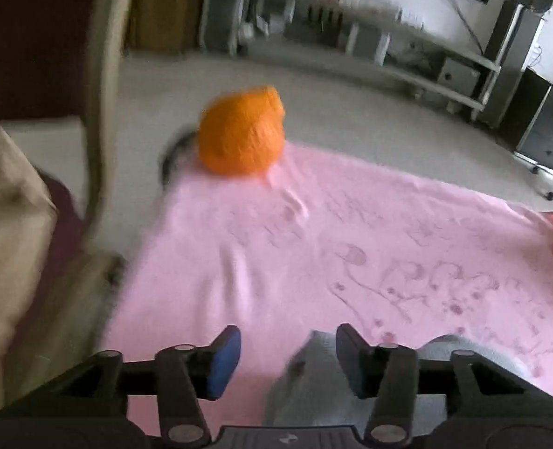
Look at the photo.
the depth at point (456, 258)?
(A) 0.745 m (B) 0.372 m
B
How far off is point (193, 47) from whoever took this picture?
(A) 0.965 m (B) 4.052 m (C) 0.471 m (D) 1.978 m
D
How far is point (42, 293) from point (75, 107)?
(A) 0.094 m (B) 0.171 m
B
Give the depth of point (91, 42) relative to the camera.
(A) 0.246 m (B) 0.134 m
A
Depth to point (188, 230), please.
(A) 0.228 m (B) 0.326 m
B
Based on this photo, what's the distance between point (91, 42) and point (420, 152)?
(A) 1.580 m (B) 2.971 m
A
